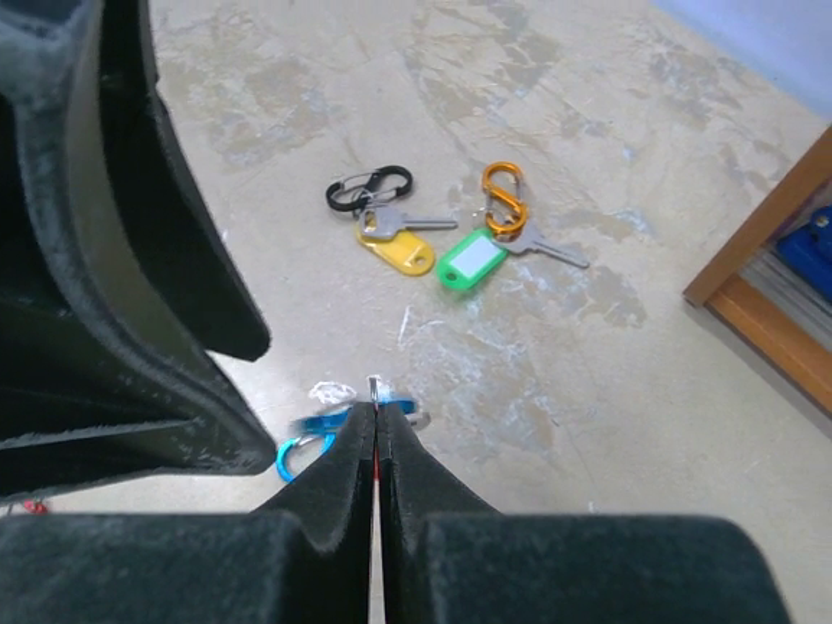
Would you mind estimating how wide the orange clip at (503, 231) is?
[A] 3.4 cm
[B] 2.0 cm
[B]
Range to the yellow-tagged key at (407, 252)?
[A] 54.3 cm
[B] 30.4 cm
[B]
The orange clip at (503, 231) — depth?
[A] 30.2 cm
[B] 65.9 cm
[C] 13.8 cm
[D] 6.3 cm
[A]
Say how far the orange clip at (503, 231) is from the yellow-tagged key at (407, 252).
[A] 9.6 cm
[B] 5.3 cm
[B]
